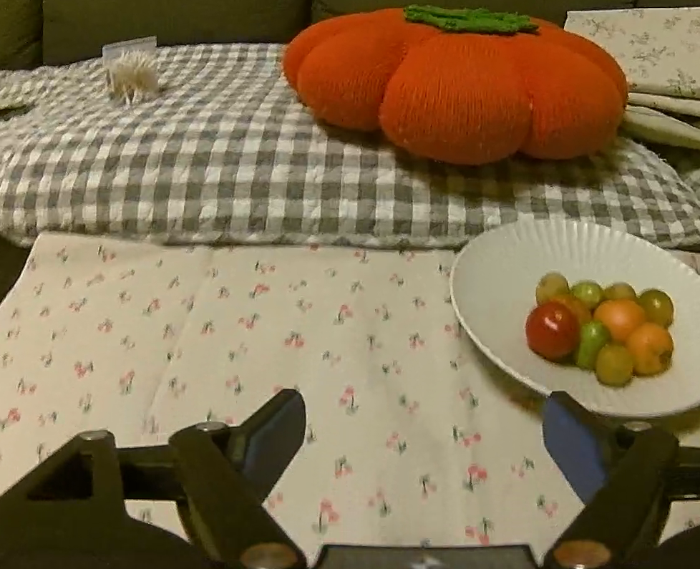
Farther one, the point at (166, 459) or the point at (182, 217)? point at (182, 217)
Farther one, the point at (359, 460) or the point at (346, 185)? point at (346, 185)
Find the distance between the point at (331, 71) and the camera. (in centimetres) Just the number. 44.8
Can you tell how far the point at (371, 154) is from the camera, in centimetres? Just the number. 47.5
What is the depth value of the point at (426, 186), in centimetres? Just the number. 45.9
